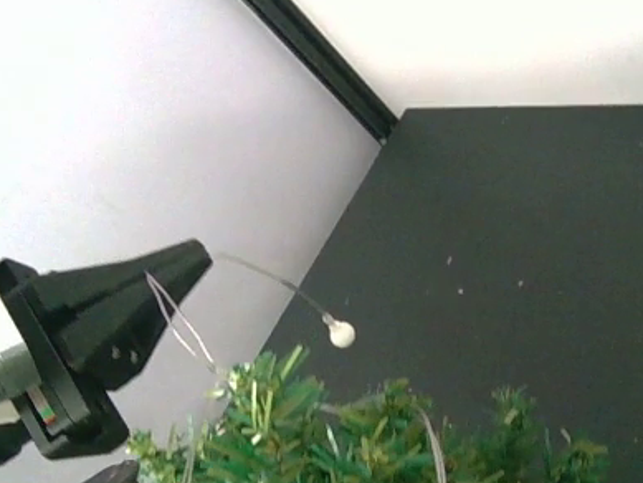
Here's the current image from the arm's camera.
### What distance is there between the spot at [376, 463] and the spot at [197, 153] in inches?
21.7 inches.

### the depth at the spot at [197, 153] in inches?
27.8 inches.

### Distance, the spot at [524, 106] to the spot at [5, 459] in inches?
21.0 inches.

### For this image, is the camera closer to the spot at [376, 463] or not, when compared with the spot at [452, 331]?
Yes.

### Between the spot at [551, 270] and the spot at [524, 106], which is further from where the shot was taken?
The spot at [524, 106].

